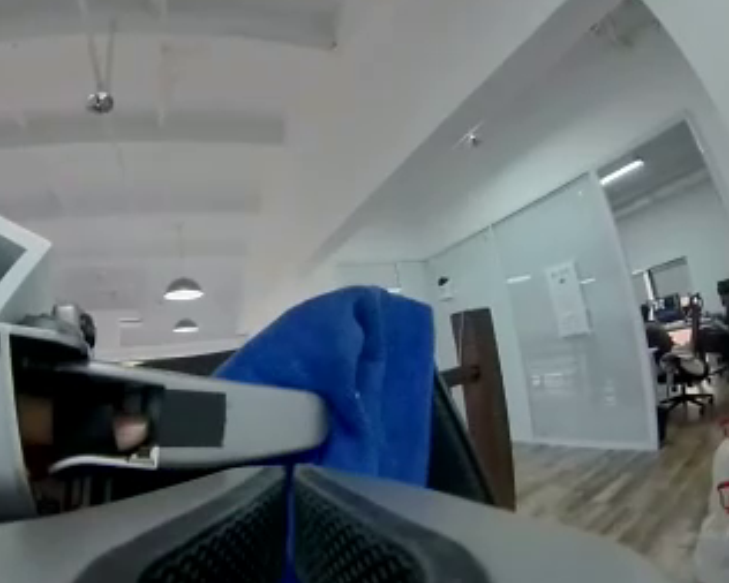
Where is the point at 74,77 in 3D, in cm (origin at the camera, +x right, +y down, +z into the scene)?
(-236.4, -189.8, 206.7)

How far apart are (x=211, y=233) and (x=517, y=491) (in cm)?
474.2

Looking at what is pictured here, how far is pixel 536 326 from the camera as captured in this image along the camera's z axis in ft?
11.233

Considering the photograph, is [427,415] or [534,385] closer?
[427,415]

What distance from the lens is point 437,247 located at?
4436 mm

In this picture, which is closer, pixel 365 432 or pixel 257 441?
pixel 257 441

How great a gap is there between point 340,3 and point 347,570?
312.6cm

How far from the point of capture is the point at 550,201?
3.203 meters

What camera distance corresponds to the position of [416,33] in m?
1.665

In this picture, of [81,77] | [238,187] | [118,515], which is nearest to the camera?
[118,515]

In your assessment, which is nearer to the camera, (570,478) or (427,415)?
(427,415)

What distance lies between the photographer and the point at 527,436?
11.383ft

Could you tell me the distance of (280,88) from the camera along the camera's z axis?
116.30 inches

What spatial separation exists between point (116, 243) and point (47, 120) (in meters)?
2.258

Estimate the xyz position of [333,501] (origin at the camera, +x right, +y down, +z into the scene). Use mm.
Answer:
(-6, 54, 81)

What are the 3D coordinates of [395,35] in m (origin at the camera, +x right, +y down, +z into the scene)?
(0.235, -1.489, 1.819)

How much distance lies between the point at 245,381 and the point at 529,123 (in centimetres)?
369.6

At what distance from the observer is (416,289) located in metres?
4.588

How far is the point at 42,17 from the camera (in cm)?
141.2

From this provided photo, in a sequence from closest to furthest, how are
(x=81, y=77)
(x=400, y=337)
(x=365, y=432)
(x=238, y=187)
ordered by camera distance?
(x=365, y=432), (x=400, y=337), (x=81, y=77), (x=238, y=187)

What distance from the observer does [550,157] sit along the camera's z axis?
300.5cm

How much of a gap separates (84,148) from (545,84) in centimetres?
448.0

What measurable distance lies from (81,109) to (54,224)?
2.061m
